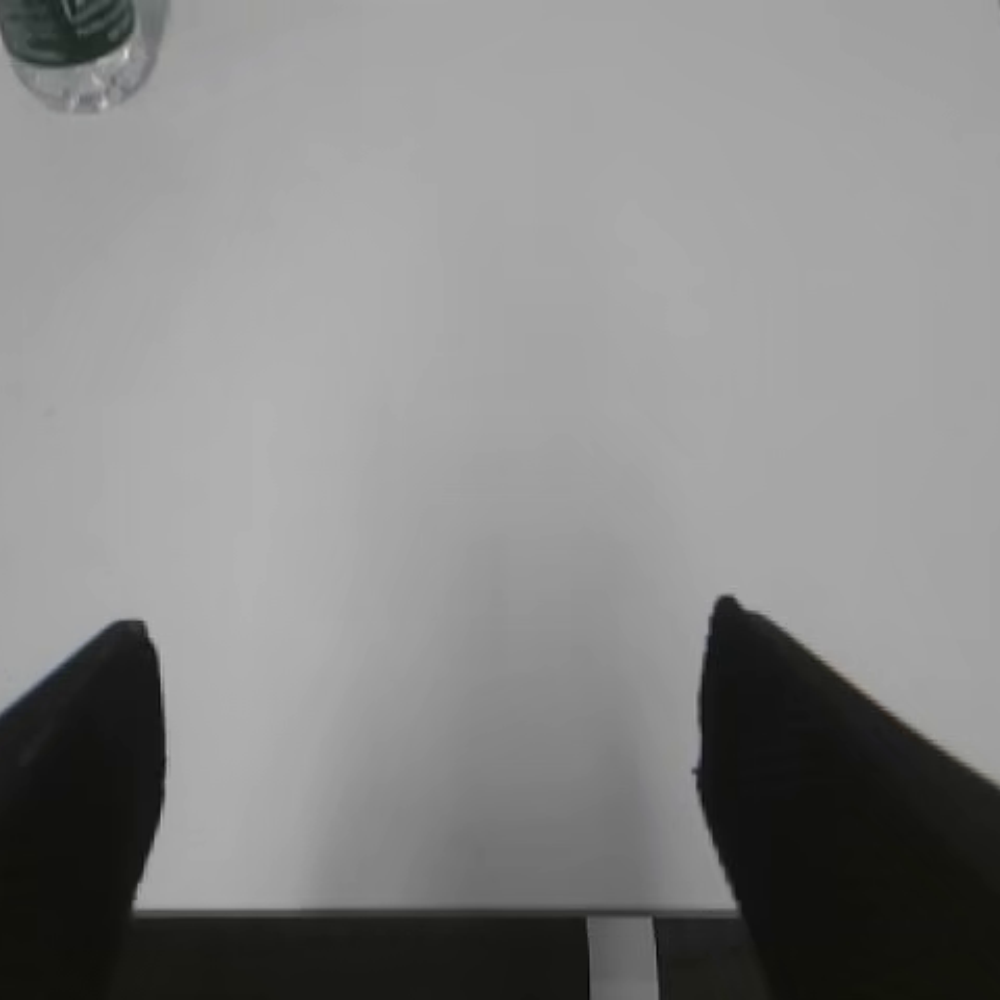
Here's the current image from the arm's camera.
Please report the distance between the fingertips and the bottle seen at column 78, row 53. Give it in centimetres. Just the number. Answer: 41.6
